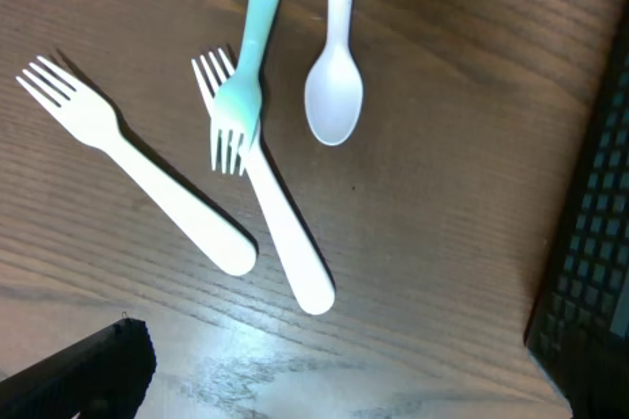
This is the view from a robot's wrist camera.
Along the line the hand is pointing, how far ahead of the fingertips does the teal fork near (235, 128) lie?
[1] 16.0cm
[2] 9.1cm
[1] 16.0cm

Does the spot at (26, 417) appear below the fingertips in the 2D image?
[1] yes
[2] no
[1] yes

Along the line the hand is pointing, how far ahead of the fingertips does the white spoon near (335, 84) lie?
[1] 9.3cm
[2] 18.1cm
[2] 18.1cm

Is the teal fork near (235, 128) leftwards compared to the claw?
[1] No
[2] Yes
[2] Yes

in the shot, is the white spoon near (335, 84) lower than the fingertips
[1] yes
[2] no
[2] no

